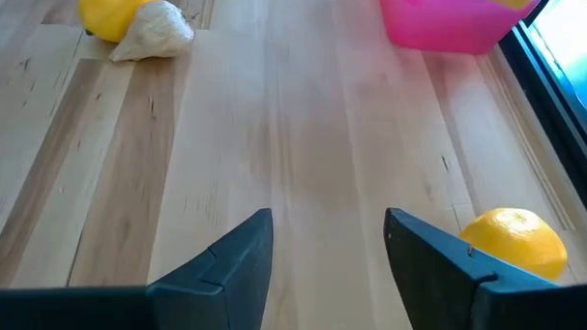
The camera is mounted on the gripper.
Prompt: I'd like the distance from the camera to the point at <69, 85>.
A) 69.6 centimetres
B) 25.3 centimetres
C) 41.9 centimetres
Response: B)

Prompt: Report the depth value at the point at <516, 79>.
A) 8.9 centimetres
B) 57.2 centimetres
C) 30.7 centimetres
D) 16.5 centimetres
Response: C)

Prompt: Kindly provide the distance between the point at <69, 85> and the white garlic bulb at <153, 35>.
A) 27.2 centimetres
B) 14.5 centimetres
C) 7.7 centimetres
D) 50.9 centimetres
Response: C)

